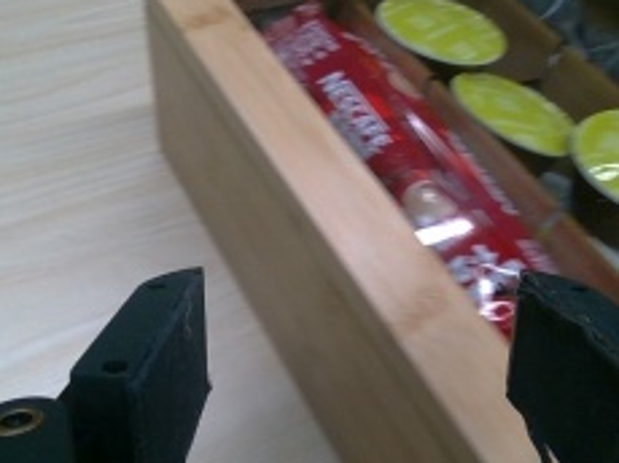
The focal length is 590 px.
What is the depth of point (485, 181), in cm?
19.3
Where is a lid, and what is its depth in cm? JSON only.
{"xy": [431, 22], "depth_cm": 23.4}
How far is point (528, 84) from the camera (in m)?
0.257
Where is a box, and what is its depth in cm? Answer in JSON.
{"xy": [394, 353], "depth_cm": 14.2}
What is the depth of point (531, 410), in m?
0.095
